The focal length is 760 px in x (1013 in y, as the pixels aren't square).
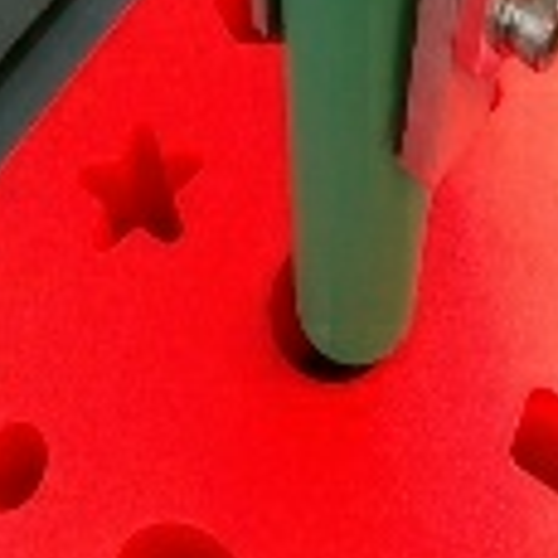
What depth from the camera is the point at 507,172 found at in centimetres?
22.1

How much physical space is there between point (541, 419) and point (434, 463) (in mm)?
35

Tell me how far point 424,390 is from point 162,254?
0.078 metres

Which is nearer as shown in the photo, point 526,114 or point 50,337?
point 50,337

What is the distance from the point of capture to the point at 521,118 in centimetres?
22.9

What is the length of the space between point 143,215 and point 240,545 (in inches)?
3.92

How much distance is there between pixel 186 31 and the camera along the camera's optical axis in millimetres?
254

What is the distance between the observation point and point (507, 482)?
0.183 metres

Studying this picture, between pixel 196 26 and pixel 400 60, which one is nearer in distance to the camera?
pixel 400 60

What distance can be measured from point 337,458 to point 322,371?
4.8 centimetres

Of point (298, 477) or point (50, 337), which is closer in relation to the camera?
point (298, 477)

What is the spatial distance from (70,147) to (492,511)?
0.146m

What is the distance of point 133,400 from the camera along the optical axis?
7.84 inches

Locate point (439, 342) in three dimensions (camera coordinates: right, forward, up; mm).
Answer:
(42, 200, -12)

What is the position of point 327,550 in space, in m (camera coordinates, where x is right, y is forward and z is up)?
(0.012, 0.180, -0.047)

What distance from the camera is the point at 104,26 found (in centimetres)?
32.9

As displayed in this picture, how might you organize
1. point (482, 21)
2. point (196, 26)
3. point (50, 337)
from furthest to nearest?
point (196, 26) → point (50, 337) → point (482, 21)

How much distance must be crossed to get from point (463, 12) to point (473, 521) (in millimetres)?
103

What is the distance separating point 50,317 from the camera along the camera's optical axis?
0.211 m

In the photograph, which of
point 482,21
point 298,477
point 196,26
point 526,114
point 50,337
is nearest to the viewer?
point 482,21

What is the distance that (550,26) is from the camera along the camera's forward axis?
106 mm

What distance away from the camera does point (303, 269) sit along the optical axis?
0.586 feet

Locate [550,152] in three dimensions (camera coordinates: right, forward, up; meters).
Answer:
(0.082, 0.223, 0.028)
